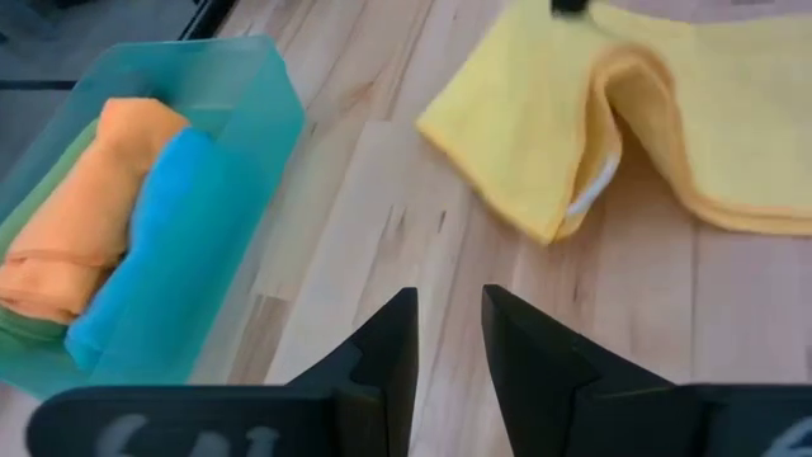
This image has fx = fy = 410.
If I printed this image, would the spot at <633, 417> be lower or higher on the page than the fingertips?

Lower.

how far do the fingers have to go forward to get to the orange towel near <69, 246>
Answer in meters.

0.134 meters.

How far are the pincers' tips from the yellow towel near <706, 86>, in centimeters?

24.5 centimeters.

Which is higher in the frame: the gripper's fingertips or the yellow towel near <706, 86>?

The yellow towel near <706, 86>.

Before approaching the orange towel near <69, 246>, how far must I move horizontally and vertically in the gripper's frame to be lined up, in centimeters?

Left by 22.0 centimeters, down by 3.8 centimeters.

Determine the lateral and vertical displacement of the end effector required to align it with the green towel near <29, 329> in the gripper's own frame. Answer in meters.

Left by 0.248 meters, down by 0.088 meters.

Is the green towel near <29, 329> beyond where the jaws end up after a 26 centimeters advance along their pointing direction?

No.

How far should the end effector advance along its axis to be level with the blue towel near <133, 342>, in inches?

3.7 inches.

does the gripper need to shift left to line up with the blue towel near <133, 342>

Yes.

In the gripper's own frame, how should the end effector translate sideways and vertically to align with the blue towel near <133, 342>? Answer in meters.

Left by 0.163 meters, down by 0.078 meters.

